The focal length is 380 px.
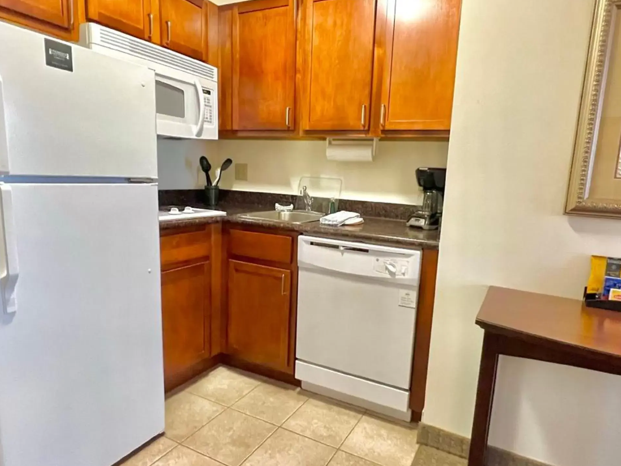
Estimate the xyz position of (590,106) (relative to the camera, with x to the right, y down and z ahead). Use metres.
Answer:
(0.94, -0.42, 1.20)

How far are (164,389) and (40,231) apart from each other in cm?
96

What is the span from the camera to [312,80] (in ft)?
7.07

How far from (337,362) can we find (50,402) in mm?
1167

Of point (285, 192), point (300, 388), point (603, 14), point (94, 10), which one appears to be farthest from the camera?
point (285, 192)

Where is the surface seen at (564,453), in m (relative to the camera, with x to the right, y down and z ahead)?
(0.99, 0.85, 1.37)

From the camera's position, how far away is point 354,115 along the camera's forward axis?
206 centimetres

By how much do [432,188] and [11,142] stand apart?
5.39ft

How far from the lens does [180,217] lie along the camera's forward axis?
1923 millimetres

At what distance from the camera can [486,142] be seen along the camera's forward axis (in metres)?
1.40

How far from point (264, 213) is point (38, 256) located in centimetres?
132

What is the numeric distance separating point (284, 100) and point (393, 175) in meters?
0.79

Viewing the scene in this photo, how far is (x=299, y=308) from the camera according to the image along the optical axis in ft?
6.56

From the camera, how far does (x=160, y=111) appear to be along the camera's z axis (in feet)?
6.64

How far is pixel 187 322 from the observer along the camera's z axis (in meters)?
2.04

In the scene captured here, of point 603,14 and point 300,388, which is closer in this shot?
point 603,14

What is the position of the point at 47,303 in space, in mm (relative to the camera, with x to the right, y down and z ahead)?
(-828, 223, 1269)

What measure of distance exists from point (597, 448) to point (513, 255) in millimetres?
775

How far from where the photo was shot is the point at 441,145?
2141 mm

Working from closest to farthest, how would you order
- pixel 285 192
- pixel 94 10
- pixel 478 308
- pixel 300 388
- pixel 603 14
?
1. pixel 603 14
2. pixel 478 308
3. pixel 94 10
4. pixel 300 388
5. pixel 285 192

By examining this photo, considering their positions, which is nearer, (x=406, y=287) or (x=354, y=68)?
(x=406, y=287)

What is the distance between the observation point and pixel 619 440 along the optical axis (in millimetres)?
1275

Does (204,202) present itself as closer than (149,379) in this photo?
No
